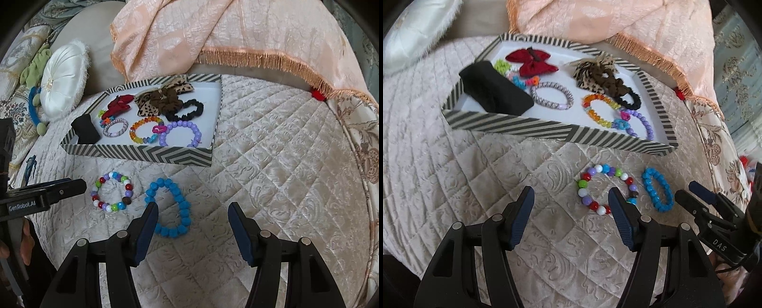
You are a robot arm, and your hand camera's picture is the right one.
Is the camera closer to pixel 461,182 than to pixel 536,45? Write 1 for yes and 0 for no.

1

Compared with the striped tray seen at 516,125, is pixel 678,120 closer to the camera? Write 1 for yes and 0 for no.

0

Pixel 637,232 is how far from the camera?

approx. 6.7 cm

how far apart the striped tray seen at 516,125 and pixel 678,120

approx. 39.9 cm

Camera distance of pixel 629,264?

approx. 12.4 cm

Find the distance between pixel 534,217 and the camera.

approx. 12.7 cm

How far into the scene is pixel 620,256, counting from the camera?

approx. 12.8 cm

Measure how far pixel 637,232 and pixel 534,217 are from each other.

approx. 9.5 cm

